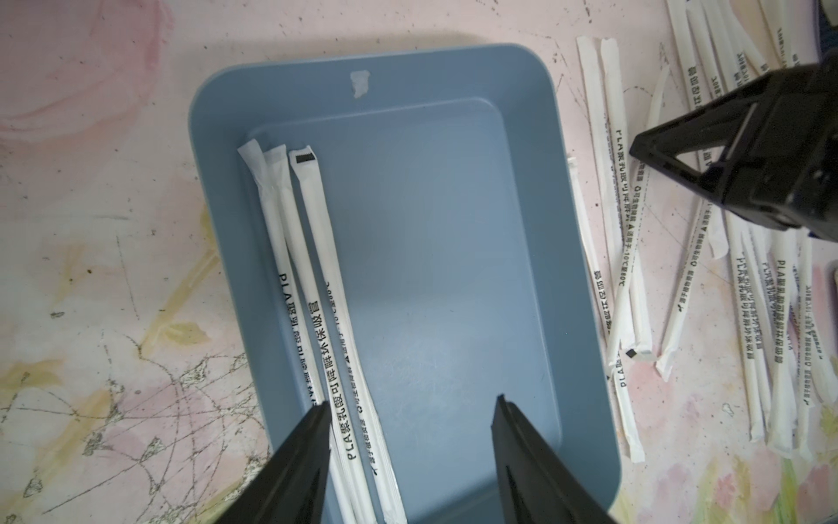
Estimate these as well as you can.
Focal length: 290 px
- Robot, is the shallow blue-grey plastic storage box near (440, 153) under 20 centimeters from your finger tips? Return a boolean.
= True
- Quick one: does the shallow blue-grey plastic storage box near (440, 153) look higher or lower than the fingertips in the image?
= Higher
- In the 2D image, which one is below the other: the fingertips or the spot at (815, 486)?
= The spot at (815, 486)
